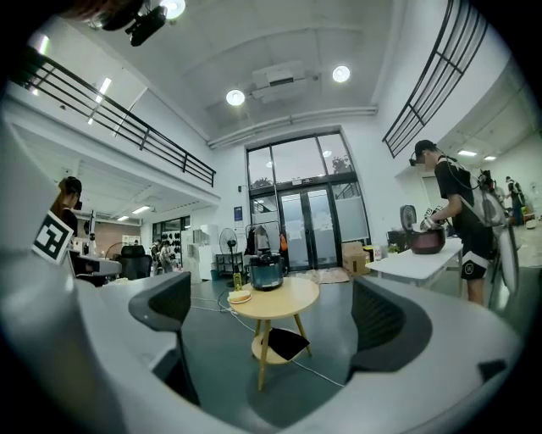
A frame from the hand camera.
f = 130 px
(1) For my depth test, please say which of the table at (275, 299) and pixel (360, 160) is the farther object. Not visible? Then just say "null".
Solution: pixel (360, 160)
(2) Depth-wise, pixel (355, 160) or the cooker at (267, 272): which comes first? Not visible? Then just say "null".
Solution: cooker at (267, 272)
